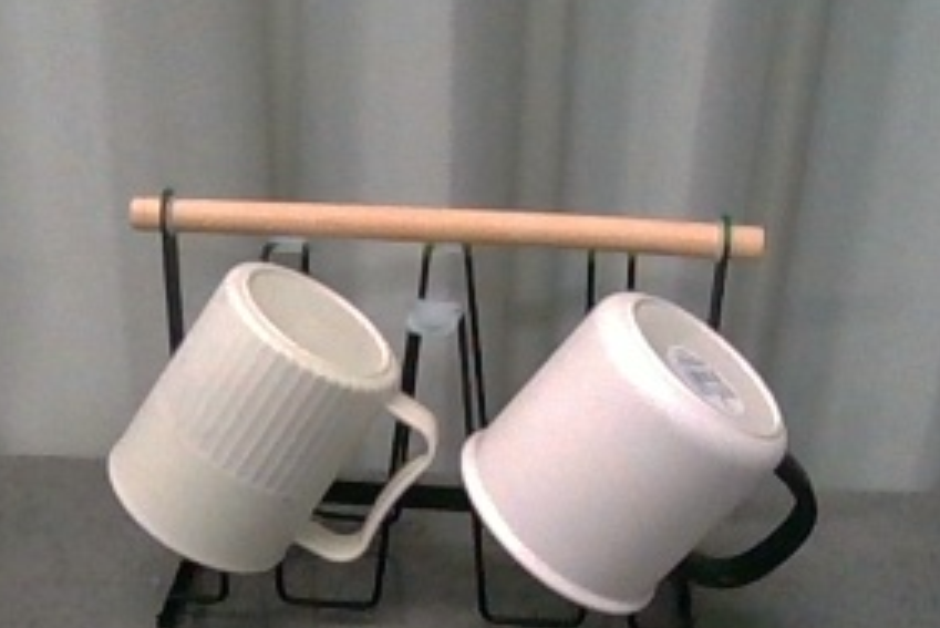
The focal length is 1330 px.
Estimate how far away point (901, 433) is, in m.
0.679
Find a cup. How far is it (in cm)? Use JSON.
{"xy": [277, 383], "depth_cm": 47.3}
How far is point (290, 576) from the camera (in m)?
0.604
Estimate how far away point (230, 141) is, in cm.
62.8
